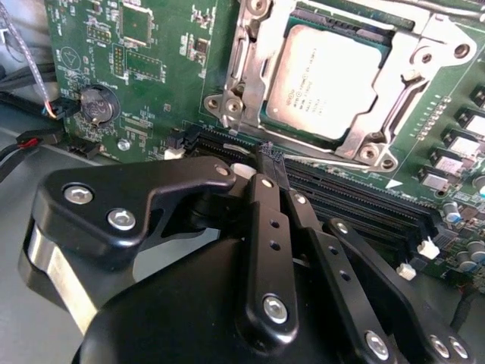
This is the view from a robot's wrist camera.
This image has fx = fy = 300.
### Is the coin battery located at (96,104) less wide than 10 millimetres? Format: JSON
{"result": false}

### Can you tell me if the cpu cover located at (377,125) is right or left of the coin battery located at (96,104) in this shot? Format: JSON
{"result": "right"}

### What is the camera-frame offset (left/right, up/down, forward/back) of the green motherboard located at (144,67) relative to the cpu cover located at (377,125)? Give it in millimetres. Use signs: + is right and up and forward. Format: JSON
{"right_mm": -113, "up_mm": 34, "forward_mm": 21}

